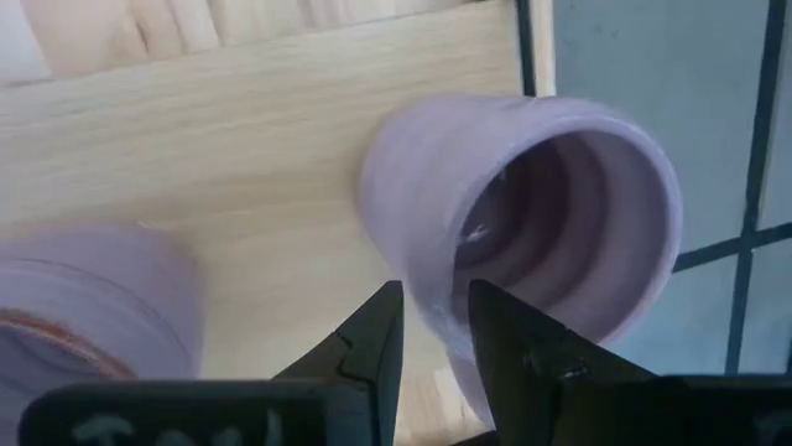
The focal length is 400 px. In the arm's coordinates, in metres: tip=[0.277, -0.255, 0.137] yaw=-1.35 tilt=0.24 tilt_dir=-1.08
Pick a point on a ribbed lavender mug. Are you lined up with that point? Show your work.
Ribbed lavender mug: pixel (100, 302)
Going straight down, the gripper lands at: (371, 204)
Gap right in the image: about -0.086 m
Gap up in the image: about 0.001 m
Image right, in the arm's axes = (cos(yaw), sin(yaw)) = (cos(-1.35), sin(-1.35)) = (0.219, -0.976)
Image up, in the arm's axes = (-sin(yaw), cos(yaw)) = (0.976, 0.219)
Move = gap right * image right + gap up * image up = -0.086 * (0.219, -0.976) + 0.001 * (0.976, 0.219) = (-0.018, 0.084) m
Target = tip + move = (0.277, -0.255) + (-0.018, 0.084) = (0.259, -0.171) m
Distance to move = sqrt((-0.018)^2 + 0.084^2) = 0.086 m
Lined up (within 0.02 m)? 0.086 >= 0.02, so no
